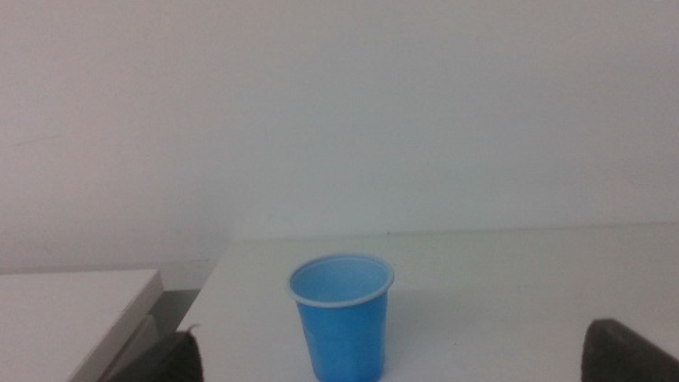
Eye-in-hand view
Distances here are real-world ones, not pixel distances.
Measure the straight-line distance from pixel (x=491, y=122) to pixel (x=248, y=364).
0.324 m.
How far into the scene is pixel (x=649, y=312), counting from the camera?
0.469 m.
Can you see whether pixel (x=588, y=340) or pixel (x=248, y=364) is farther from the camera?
Pixel (x=248, y=364).
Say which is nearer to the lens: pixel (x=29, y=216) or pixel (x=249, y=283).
Pixel (x=249, y=283).
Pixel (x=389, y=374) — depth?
0.435 m.
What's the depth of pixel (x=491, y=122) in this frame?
0.604 m.
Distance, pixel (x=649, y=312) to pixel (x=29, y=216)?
0.622 m.
